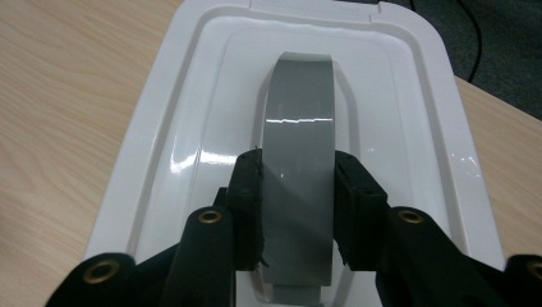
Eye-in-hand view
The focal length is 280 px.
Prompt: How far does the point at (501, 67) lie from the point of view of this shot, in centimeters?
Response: Roughly 109.4 centimeters.

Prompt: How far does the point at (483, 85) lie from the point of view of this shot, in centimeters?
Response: Roughly 106.5 centimeters.

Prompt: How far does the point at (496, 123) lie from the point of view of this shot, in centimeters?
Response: Roughly 32.8 centimeters.

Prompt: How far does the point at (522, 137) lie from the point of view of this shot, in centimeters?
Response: Roughly 32.6 centimeters.

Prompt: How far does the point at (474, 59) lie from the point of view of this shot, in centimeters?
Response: Roughly 109.7 centimeters.

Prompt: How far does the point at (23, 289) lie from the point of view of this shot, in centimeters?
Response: Roughly 24.7 centimeters.

